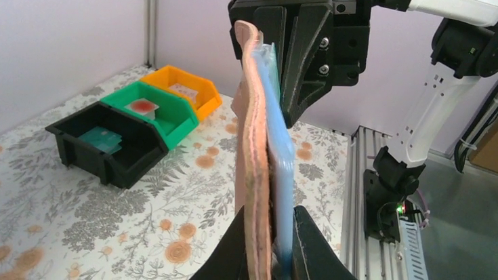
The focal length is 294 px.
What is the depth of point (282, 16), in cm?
18.6
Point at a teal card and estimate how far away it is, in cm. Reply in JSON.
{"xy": [103, 137], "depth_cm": 60.4}
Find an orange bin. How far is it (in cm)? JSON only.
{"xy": [207, 100], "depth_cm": 80.8}
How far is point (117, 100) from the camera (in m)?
0.66
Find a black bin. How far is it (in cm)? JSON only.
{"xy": [82, 147], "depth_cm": 51.6}
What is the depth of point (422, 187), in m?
0.74
